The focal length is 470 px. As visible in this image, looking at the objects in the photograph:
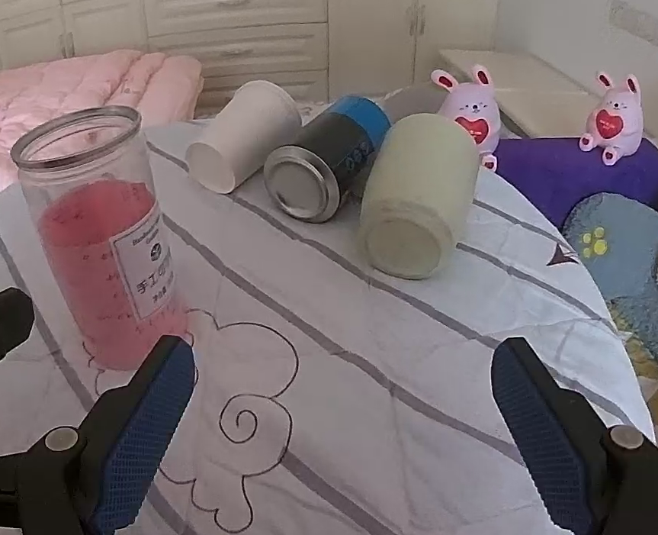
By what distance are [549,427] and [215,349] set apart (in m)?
0.21

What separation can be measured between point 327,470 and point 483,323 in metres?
0.13

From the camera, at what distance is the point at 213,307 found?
0.29 meters

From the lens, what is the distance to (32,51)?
1.68 metres

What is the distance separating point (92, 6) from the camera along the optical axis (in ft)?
5.29

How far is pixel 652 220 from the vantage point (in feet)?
2.12

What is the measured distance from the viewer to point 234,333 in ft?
0.88

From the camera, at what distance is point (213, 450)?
210mm

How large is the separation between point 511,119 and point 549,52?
635 millimetres

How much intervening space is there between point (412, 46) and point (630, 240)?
1.58m

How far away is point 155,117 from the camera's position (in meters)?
1.11

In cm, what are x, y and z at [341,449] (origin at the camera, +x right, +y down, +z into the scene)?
(0.6, 8.6, 21.2)

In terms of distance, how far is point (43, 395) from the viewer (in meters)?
0.23

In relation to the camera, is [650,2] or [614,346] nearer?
[614,346]

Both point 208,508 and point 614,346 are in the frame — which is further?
point 614,346

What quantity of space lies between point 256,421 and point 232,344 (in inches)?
2.15

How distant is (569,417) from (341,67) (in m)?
2.08

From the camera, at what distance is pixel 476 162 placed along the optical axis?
0.32 meters

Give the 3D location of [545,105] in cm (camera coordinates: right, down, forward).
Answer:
(62.9, -45.8, 120.3)

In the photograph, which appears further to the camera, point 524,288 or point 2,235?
point 2,235

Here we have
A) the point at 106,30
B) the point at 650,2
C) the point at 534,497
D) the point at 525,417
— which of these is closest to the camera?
the point at 525,417

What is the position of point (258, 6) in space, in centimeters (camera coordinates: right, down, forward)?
(-30.4, -107.8, 173.2)

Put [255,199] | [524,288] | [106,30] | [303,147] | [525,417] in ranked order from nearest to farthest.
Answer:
[525,417]
[524,288]
[303,147]
[255,199]
[106,30]
